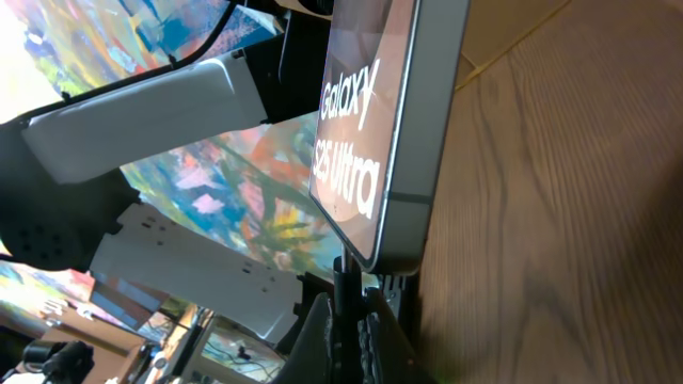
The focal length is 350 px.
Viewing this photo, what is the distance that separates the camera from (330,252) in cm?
135.0

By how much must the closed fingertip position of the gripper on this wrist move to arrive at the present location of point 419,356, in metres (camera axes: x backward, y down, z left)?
(-0.322, 0.167, -0.099)

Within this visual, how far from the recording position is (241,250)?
151.5 centimetres

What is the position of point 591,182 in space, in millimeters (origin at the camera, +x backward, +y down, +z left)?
(-356, -8, -263)

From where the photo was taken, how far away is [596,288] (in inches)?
11.64

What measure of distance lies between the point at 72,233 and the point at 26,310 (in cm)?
448.0

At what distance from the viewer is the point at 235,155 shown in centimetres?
109.8

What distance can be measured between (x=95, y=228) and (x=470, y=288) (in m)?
0.394

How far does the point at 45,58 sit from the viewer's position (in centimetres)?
98.5

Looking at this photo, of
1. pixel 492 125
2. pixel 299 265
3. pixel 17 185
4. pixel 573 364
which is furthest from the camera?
pixel 299 265

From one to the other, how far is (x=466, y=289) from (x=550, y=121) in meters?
0.250

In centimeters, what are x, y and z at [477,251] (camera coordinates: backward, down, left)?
(-43.6, 7.7, -17.6)

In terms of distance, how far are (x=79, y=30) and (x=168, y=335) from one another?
202.0cm

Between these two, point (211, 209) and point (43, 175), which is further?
point (211, 209)

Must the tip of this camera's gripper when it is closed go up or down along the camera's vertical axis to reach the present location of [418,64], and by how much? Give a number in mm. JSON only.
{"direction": "up", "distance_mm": 54}

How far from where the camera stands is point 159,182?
1.316m

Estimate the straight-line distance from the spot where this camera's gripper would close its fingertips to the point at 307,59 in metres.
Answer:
0.197

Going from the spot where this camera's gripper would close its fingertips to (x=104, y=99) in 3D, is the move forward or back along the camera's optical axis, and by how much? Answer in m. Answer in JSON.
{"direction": "forward", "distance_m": 0.156}

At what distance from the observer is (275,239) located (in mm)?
1387

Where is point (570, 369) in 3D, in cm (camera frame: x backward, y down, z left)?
(-27.8, 14.6, -18.8)

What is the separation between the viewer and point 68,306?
3.020 m

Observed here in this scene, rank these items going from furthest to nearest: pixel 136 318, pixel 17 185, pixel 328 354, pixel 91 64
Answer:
pixel 136 318 > pixel 91 64 > pixel 17 185 > pixel 328 354

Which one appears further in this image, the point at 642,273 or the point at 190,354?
the point at 190,354

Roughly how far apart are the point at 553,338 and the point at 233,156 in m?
0.988

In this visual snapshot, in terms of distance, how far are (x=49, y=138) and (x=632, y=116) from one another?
1.756 feet

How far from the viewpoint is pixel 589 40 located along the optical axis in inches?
18.93

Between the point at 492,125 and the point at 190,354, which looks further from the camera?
the point at 190,354
